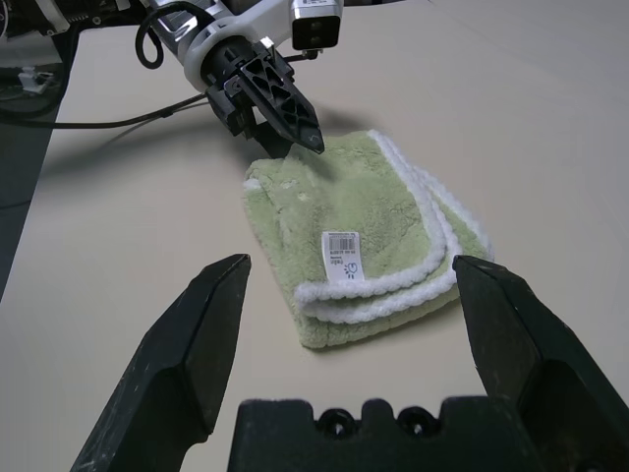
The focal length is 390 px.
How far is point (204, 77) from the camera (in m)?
0.308
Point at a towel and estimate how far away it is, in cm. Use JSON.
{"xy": [364, 197], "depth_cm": 27.8}
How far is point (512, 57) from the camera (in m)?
0.536
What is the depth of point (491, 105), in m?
0.437
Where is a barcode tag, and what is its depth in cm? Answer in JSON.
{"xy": [341, 255], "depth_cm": 23.3}
